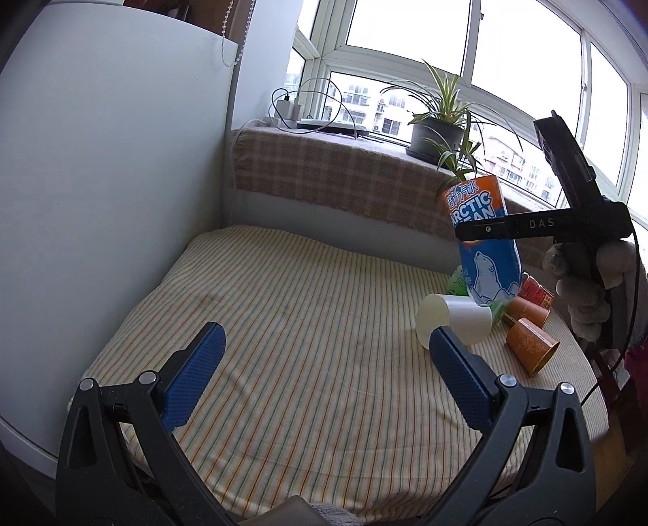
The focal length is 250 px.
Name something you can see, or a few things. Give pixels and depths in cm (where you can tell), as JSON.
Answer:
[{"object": "white paper cup", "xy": [454, 320], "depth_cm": 26.0}, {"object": "white panel", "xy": [101, 182]}, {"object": "striped cushion", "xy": [284, 324], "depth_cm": 29.7}, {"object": "plaid-covered ledge", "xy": [344, 174], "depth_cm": 46.5}, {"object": "potted plant", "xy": [438, 130], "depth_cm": 49.0}]

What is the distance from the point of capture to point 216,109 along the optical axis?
0.389 meters

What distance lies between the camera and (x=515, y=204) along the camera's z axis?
1.389 ft

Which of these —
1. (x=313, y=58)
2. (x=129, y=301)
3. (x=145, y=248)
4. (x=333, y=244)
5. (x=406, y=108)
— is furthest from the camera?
(x=406, y=108)

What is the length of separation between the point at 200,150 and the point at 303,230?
272 millimetres

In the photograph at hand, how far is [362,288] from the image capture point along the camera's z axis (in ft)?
1.290

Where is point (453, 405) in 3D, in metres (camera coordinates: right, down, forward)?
(0.151, 0.173, 0.223)

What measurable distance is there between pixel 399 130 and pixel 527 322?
109.5cm

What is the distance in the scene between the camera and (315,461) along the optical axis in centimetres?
16.1

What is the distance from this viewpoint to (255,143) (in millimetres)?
458

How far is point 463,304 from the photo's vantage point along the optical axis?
0.276 meters

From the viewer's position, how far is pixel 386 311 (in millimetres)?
352

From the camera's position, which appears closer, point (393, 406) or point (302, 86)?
point (393, 406)

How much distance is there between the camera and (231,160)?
0.456 metres

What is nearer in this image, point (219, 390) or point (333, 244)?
point (219, 390)

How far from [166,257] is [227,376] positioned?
25.6 cm

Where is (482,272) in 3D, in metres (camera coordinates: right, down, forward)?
(0.135, 0.014, 0.180)

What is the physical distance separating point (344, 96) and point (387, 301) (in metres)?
1.098
